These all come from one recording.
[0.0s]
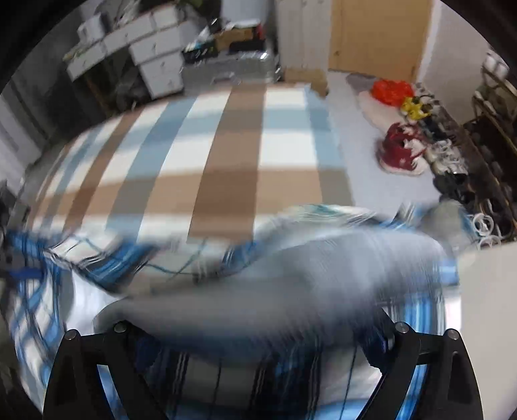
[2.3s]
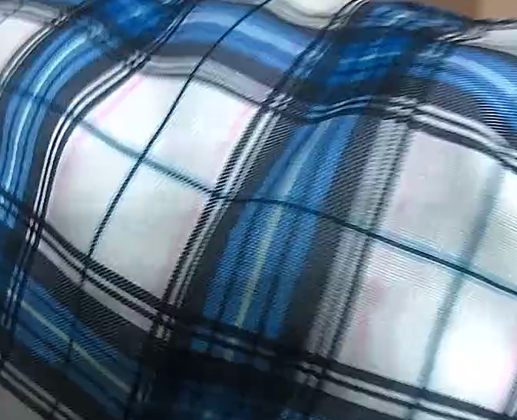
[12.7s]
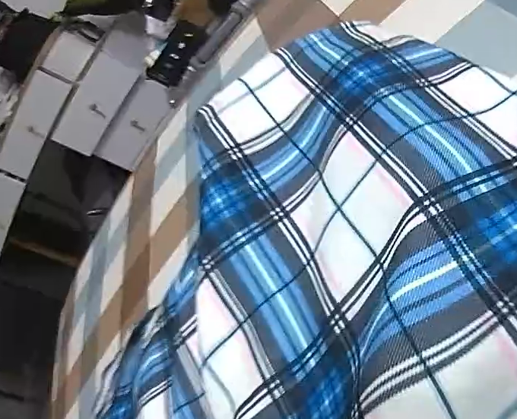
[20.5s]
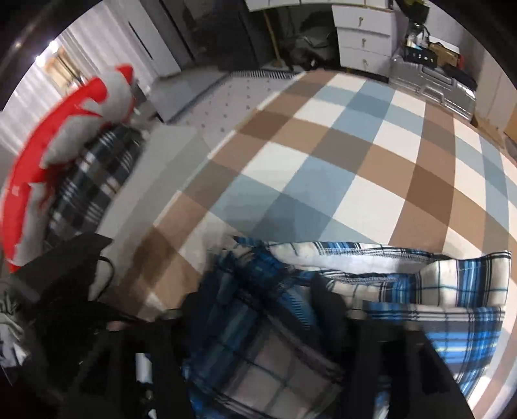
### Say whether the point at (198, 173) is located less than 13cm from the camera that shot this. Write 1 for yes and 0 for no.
0

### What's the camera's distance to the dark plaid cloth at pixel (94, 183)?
18.8cm.

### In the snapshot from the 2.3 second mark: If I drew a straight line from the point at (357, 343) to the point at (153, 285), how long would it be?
5.0cm.

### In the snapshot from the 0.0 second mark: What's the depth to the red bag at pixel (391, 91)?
94.4cm.

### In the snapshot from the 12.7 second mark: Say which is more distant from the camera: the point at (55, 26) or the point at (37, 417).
The point at (37, 417).

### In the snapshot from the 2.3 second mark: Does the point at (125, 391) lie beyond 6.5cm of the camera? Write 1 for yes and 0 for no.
1

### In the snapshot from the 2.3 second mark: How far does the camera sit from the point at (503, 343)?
9.2cm.

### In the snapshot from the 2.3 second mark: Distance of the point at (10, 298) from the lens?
12.4cm.

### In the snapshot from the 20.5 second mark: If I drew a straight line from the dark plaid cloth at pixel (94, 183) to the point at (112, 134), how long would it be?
7.3cm.

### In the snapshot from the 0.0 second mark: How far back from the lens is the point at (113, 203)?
25.5cm.

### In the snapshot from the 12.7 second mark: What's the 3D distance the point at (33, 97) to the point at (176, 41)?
56.0cm.

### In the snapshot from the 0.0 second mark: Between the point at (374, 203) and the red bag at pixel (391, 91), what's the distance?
85.6cm.

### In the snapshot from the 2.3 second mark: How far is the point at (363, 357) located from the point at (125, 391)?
5.9cm.

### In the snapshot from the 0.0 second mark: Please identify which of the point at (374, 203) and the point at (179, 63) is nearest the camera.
The point at (374, 203).

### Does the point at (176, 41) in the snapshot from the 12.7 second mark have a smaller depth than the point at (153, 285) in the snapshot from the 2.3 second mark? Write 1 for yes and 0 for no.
0

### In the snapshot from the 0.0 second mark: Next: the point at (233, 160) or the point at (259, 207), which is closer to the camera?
The point at (259, 207).

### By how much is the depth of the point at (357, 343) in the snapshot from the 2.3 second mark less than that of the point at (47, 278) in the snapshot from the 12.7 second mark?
180.8cm.

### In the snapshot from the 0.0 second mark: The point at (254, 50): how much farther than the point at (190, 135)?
46.3cm.

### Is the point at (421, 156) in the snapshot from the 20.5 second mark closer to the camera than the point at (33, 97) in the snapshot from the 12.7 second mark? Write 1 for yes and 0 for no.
1

